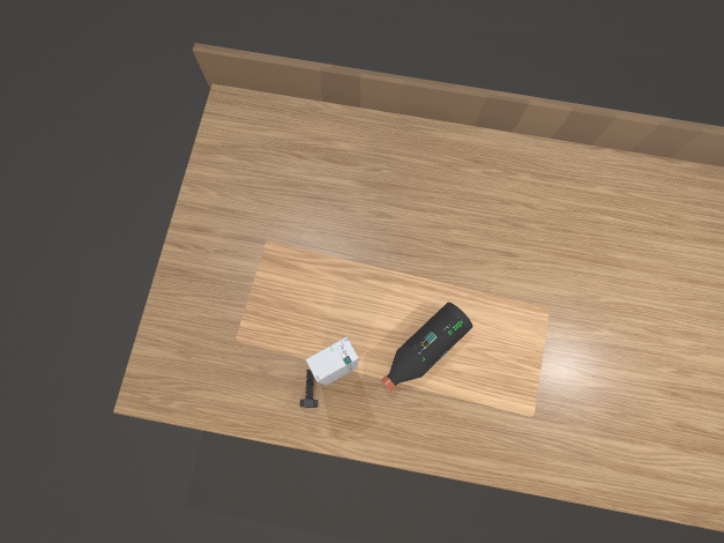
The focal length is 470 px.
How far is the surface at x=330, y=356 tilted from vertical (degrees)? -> 90
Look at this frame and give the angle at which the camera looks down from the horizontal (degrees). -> 75
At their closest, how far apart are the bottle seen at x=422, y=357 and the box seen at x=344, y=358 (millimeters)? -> 51
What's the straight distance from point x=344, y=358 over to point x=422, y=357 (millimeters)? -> 236
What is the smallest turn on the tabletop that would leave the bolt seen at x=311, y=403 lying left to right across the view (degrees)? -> 89
